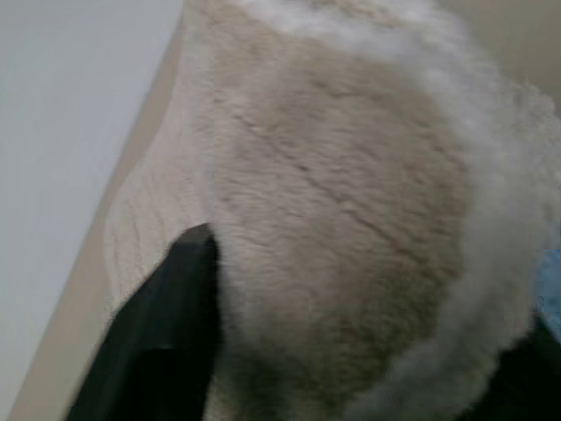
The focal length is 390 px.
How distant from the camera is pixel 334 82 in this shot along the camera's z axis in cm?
6.1

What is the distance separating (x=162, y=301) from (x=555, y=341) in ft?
0.213

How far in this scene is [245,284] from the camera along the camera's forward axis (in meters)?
0.069

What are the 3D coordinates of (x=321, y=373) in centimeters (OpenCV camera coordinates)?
(0.7, 2.6, 6.3)

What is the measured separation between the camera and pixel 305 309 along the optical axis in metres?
0.063

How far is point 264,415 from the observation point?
68 millimetres

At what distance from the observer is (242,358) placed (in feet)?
0.232

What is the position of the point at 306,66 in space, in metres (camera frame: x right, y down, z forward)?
(0.004, -0.024, 0.063)

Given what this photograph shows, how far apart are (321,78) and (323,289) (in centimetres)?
3.4

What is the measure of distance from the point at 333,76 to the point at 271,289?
37 millimetres

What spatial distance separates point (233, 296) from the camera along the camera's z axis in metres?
0.071

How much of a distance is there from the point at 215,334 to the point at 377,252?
0.033m

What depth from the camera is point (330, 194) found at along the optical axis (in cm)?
6.2

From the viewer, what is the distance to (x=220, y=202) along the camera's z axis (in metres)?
0.071

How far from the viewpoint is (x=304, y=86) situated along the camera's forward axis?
2.50 inches

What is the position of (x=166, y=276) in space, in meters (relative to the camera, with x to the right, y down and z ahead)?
(-0.019, 0.011, 0.066)

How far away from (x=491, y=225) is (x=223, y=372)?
5.3 cm

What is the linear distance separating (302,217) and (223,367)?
0.033m
